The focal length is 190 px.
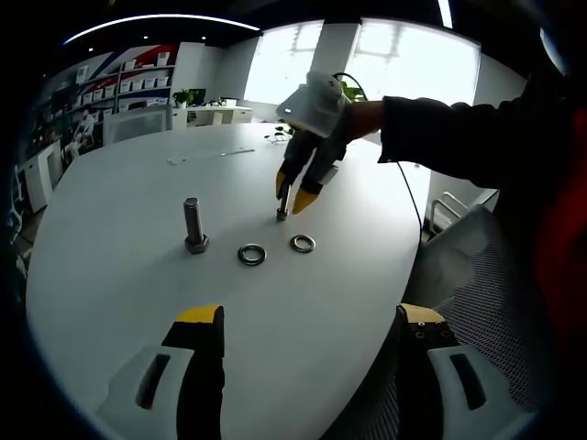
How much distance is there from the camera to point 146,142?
56.7 centimetres

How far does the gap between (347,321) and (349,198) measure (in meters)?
0.329

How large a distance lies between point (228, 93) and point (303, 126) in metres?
5.180

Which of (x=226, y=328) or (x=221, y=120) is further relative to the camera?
(x=221, y=120)

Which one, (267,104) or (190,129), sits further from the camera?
(267,104)

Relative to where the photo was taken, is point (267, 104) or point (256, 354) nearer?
point (256, 354)

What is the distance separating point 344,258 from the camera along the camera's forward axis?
10.84 inches

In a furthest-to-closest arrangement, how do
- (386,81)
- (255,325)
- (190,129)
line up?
(386,81) > (190,129) > (255,325)

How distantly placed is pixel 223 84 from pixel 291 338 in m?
5.636

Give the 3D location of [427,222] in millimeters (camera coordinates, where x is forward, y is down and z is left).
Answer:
(1365, -16, -1025)

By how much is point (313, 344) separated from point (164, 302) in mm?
157

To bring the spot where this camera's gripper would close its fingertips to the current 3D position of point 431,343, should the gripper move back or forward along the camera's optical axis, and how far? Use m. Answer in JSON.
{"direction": "back", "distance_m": 0.055}

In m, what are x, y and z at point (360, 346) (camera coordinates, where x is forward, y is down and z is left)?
(0.166, 0.128, -0.060)

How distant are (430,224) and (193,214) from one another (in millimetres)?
1528

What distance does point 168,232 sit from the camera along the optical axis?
23.1 centimetres

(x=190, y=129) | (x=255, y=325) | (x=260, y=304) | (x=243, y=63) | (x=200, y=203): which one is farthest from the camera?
(x=243, y=63)

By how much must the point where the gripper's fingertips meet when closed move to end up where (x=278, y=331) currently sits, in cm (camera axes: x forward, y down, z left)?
(5.1, 4.5, 2.8)

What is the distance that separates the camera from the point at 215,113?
8.599 feet

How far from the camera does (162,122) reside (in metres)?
0.721

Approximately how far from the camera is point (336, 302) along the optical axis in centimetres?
20.9

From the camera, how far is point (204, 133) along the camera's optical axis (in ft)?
2.514

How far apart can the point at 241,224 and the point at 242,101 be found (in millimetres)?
4694

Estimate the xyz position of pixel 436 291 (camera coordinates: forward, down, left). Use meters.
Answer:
(0.227, 0.099, -0.197)

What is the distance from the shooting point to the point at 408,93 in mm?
2037

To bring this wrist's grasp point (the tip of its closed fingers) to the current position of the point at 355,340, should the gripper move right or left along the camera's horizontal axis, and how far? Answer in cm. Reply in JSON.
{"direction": "right", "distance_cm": 5.1}

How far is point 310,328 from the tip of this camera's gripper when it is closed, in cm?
7.6

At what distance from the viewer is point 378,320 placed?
198 millimetres
